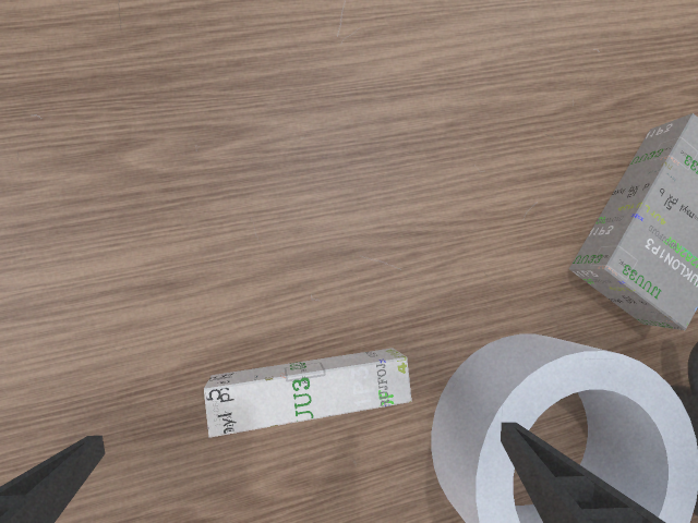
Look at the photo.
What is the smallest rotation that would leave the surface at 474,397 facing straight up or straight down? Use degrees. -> About 90°.
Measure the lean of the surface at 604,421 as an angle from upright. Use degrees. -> About 0°.
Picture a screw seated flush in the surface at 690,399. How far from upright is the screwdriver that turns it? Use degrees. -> About 84°.
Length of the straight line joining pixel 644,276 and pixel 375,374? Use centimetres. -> About 14.5 cm.
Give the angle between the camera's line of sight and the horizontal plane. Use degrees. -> About 80°.
